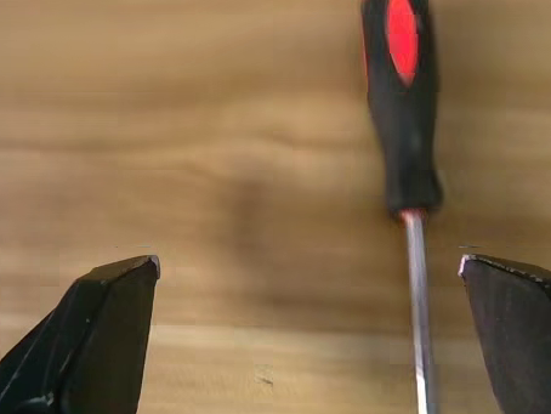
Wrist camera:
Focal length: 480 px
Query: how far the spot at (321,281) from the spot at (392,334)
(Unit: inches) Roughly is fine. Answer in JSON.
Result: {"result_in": 1}
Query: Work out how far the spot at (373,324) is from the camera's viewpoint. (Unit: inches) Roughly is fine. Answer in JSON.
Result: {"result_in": 6}
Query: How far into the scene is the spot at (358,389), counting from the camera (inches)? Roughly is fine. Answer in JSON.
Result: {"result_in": 6}
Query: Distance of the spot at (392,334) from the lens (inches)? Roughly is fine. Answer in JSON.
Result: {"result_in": 6}
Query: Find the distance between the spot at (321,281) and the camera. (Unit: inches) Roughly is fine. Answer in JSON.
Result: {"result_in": 6}
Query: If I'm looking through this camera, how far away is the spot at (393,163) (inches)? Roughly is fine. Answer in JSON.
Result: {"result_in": 6}
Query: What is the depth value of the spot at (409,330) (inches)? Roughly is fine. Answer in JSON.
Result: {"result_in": 6}
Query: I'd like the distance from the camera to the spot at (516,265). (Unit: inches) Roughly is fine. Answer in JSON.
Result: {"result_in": 3}
